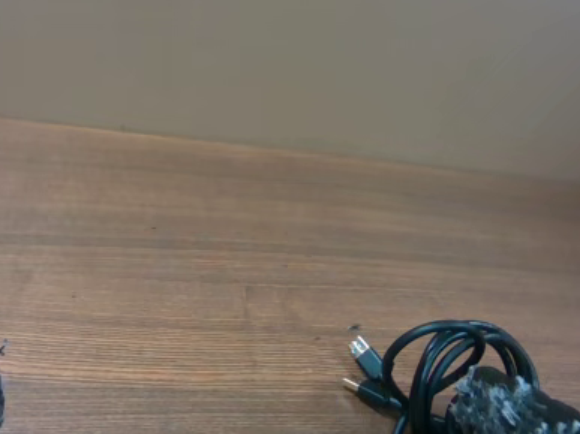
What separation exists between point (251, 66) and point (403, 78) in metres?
0.193

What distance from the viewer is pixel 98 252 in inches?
14.99

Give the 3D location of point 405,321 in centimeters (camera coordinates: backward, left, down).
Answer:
(-40.1, -9.1, 8.3)

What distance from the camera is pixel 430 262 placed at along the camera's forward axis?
0.483 m

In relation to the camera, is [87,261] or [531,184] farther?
[531,184]

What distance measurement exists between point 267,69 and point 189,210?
0.717ft

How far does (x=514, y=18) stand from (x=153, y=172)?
18.37 inches

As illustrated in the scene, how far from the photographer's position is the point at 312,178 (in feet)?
1.920

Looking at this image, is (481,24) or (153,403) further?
(481,24)

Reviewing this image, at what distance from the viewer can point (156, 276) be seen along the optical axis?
375 millimetres

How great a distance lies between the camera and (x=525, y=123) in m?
0.692

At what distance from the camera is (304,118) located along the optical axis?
0.628 meters

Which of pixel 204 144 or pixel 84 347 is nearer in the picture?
pixel 84 347

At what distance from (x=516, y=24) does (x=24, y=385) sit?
0.639 meters

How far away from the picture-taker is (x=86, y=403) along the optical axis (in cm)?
26.8

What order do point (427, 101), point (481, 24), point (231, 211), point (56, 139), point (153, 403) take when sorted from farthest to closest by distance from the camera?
1. point (427, 101)
2. point (481, 24)
3. point (56, 139)
4. point (231, 211)
5. point (153, 403)

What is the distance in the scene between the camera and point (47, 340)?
29.7 cm

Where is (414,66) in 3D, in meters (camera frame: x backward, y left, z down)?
(-0.616, -0.152, -0.186)

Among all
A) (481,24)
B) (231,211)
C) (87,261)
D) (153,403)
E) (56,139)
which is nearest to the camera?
(153,403)

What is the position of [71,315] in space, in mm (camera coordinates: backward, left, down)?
(-320, 150, 67)

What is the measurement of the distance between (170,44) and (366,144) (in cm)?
28.5

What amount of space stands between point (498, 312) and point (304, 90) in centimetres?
33.3

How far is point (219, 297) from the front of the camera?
37.2 centimetres
